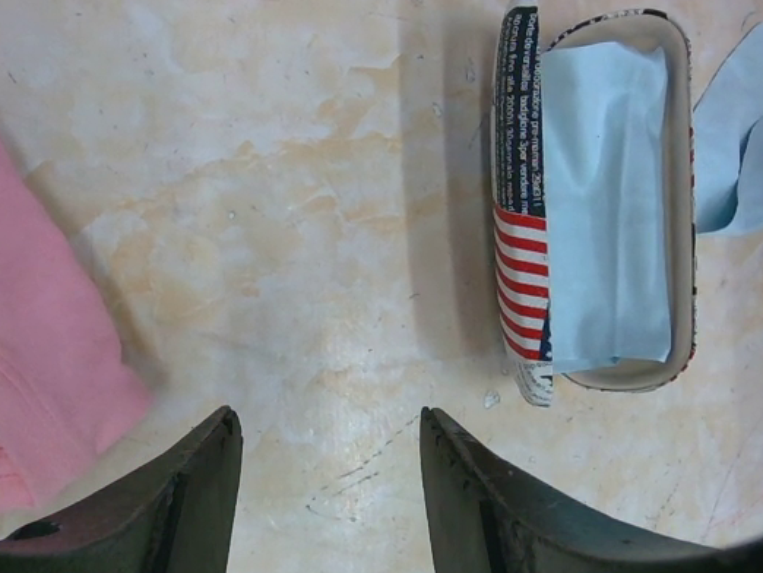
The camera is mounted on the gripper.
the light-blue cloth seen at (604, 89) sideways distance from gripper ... Right 11.3 cm.
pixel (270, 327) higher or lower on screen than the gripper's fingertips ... Higher.
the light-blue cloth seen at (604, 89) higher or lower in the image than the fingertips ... Higher.
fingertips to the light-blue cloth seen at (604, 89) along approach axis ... 15.4 cm.
